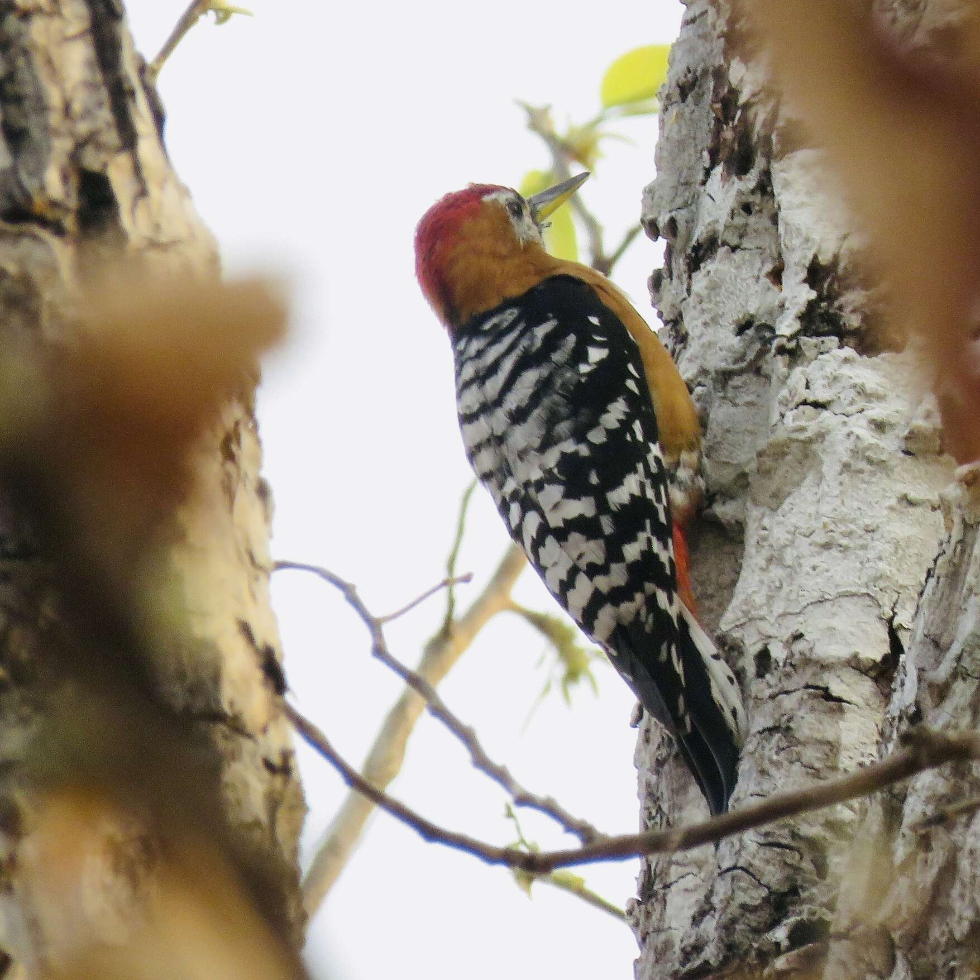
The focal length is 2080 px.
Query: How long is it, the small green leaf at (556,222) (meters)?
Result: Around 0.029 meters long.
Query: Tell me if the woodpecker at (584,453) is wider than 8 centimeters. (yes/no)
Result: No
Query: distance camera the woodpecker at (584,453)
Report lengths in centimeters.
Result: The woodpecker at (584,453) sits about 51.7 centimeters away.
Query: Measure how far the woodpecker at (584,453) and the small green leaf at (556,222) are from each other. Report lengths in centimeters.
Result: The distance is about 12.8 centimeters.
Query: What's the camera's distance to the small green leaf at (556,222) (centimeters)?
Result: It's about 62.4 centimeters away.
